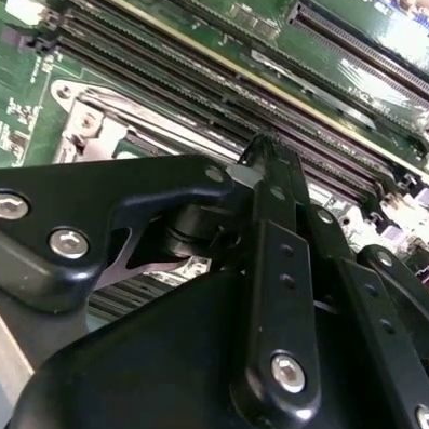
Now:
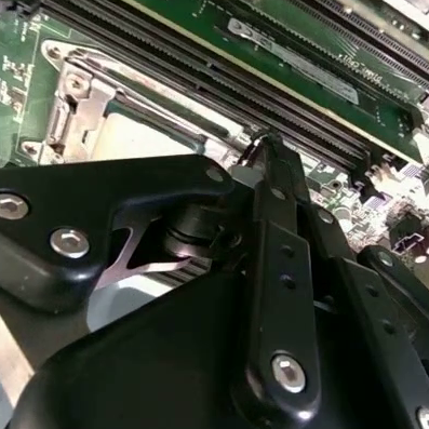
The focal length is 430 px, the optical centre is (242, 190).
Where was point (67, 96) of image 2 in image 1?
[74, 137]
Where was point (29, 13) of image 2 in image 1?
[47, 49]
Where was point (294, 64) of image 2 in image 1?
[314, 91]
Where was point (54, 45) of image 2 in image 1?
[65, 85]
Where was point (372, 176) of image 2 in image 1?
[386, 206]
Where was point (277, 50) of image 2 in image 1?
[296, 79]
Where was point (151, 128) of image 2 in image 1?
hidden
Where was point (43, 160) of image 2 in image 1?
hidden
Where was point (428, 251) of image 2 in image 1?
out of view
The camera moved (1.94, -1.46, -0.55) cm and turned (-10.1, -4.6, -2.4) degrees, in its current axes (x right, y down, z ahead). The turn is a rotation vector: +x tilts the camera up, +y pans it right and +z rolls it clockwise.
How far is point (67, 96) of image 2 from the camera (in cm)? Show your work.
In image 1: (74, 137)
Lens distortion: small
With the camera's turn undone = (74, 137) rotated by (10.1, 4.6, 2.4) degrees = (111, 54)
Disparity in x = 111 - 67 = 44 px
Pixels from centre = 111 - 242 = -131 px
Depth = (focal length · move right - pixels from centre · move ahead) / disparity = (430 · 1.94 - (-131) · (-0.55)) / 44 = (834.2 - 72.05) / 44 = 762.15 / 44 = 17.3 cm
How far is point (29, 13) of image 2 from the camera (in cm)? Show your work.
In image 1: (47, 49)
Lens distortion: small
With the camera's turn undone = (47, 49) rotated by (10.1, 4.6, 2.4) degrees = (82, -43)
Disparity in y = -43 - 13 = -56 px
Pixels from centre = -43 - 190 = -233 px
Depth = (focal length · move down - pixels from centre · move ahead) / disparity = (430 · (-1.46) - (-233) · (-0.55)) / (-56) = (-627.8 - 128.15) / (-56) = -755.95 / (-56) = 13.5 cm
